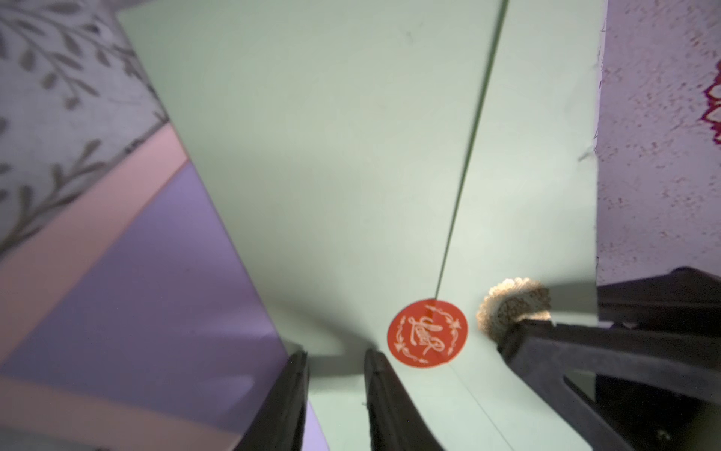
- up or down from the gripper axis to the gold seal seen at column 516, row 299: Up.
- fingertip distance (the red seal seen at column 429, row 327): 1.4 inches.
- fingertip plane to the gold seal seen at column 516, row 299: 0.3 inches.
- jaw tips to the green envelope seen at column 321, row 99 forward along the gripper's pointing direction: 0.4 inches.
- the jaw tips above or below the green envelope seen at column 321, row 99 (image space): Below.
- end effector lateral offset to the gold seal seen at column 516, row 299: 2.5 inches right.
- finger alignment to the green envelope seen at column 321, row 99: 0.2 inches left, 3.4 inches up.
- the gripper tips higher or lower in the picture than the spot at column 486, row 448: Higher.
